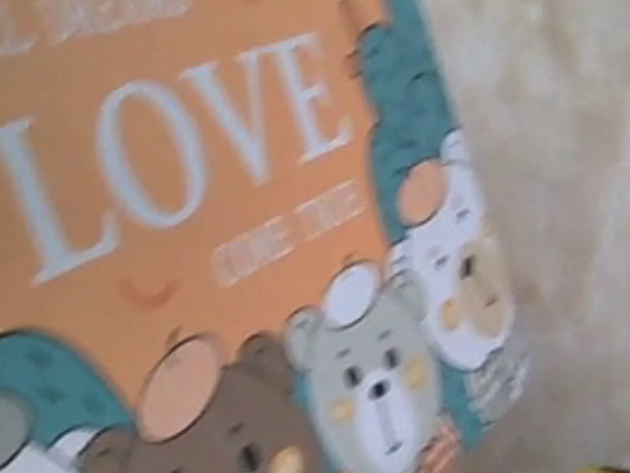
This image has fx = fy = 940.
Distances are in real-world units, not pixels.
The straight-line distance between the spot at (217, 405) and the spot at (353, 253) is 2.0 inches.
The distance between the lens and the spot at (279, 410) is 7.0 inches.
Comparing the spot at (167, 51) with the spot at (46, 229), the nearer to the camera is the spot at (46, 229).
